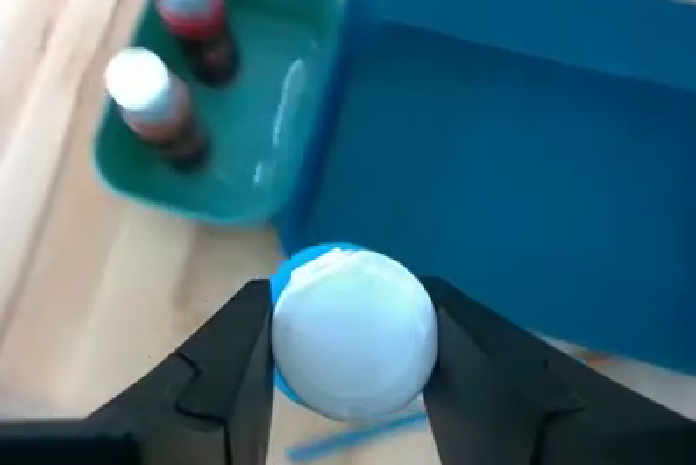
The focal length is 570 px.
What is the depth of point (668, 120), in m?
0.341
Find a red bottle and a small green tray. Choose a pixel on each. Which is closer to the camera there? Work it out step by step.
Red bottle: pixel (191, 6), depth ≈ 27.1 cm
Small green tray: pixel (258, 111), depth ≈ 35.2 cm
Depths: 27.1 < 35.2
Answer: red bottle
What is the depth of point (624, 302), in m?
0.319
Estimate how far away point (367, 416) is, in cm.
8.8
